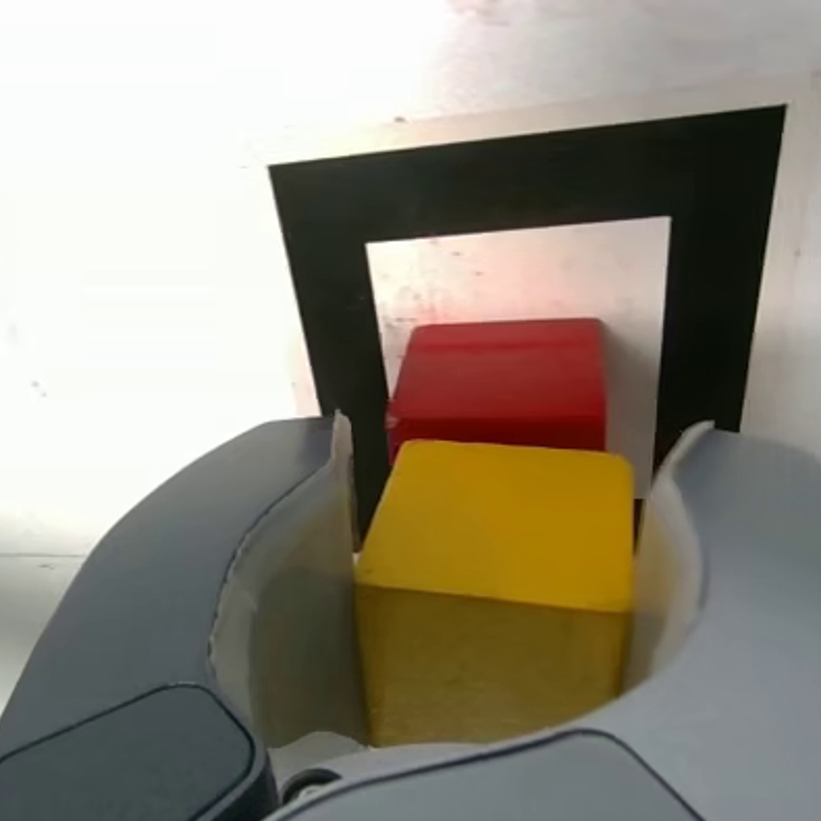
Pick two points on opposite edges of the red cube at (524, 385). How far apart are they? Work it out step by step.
Real size ≈ 4.1 cm
Opposite edges: (396, 388), (608, 384)
Size in pixels = √((608 − 396)² + (388 − 384)²) = 212 px
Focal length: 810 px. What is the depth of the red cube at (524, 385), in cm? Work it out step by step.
Distance from the camera = focal length × real size ÷ size in pixels = 810 × 4.1 ÷ 212 = 15.7 cm
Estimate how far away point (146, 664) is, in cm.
7.7
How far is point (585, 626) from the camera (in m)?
0.112
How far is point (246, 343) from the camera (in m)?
0.195
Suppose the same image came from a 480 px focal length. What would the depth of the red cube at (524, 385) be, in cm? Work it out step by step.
Distance from the camera = focal length × real size ÷ size in pixels = 480 × 4.1 ÷ 212 = 9.3 cm
